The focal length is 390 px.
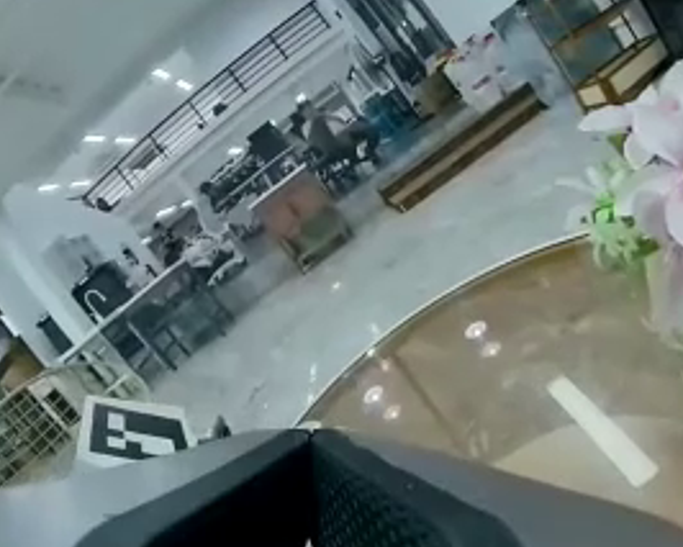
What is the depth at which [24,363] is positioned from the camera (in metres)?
4.01

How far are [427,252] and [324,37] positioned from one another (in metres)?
5.11

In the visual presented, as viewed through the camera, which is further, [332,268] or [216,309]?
[216,309]

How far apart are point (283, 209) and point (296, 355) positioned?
1.69m

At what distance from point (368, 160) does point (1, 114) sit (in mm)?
3946

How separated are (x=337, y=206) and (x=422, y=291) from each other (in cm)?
200.0

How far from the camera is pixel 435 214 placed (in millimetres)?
2534

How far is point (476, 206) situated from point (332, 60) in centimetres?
471.5

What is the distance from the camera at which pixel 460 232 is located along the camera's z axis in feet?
6.59

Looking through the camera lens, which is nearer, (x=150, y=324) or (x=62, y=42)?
(x=62, y=42)

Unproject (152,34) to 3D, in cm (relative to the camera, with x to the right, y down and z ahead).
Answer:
(-193.5, -246.8, 332.0)

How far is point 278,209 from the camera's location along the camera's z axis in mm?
3397

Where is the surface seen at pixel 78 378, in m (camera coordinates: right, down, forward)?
(-2.845, 1.200, 3.665)

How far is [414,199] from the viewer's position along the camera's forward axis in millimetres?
3057

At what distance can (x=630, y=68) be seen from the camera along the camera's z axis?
5.739 ft

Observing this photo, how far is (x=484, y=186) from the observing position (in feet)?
7.77

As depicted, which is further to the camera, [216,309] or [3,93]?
[216,309]

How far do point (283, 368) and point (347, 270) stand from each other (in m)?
0.97

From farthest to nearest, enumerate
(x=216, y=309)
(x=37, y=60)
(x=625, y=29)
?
(x=216, y=309)
(x=37, y=60)
(x=625, y=29)

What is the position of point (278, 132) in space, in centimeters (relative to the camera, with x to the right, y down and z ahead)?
(-77.8, -177.1, 462.3)

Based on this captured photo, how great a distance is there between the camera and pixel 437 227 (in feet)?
7.53

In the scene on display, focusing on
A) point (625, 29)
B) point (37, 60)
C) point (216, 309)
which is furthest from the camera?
point (216, 309)

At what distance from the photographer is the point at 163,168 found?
5211mm
